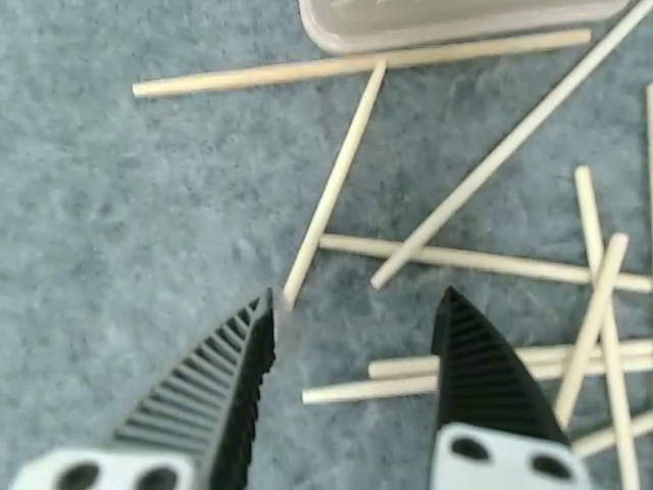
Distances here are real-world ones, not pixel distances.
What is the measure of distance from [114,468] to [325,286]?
11.4 cm

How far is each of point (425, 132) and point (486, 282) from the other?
65 mm

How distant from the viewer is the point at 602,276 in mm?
178

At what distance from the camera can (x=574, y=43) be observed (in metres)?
0.193

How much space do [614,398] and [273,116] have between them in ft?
0.555

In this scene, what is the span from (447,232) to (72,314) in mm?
148

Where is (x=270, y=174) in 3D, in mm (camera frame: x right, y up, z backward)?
(-22, 29, -185)

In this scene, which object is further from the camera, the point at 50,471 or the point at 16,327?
the point at 16,327

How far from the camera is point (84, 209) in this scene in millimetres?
183

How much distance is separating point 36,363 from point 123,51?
0.129 meters

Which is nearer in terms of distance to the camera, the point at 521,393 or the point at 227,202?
the point at 521,393

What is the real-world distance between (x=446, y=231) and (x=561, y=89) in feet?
0.251

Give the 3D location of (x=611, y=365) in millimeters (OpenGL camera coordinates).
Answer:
(107, -44, -172)

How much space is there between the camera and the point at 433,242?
18.1 cm

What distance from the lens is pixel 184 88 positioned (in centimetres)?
19.0

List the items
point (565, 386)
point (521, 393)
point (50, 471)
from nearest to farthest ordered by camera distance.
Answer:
1. point (50, 471)
2. point (521, 393)
3. point (565, 386)

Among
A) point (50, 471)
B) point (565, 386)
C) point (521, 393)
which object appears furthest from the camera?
point (565, 386)

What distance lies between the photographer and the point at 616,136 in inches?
7.40

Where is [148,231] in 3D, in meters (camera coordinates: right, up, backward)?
(-0.069, 0.006, -0.181)

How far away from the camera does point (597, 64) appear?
192 millimetres

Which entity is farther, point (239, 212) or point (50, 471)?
point (239, 212)

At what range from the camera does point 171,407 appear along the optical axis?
8.8 cm

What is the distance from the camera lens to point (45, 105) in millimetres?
189
